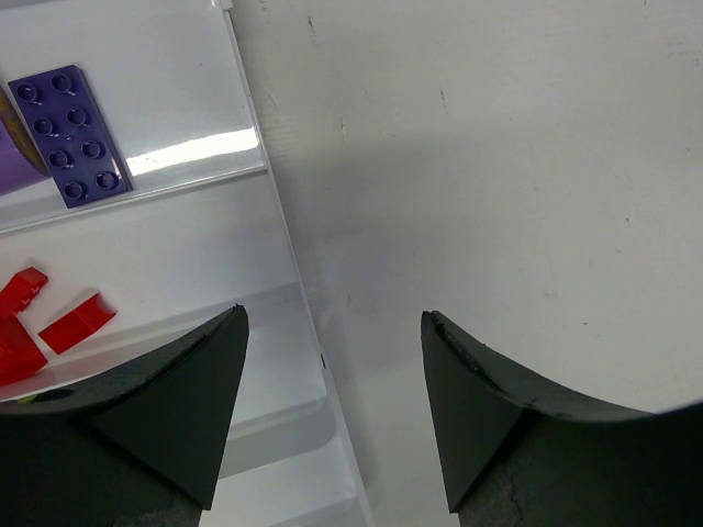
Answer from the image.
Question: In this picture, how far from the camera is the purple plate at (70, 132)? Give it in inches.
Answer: Roughly 8.3 inches.

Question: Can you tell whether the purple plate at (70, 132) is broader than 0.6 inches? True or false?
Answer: True

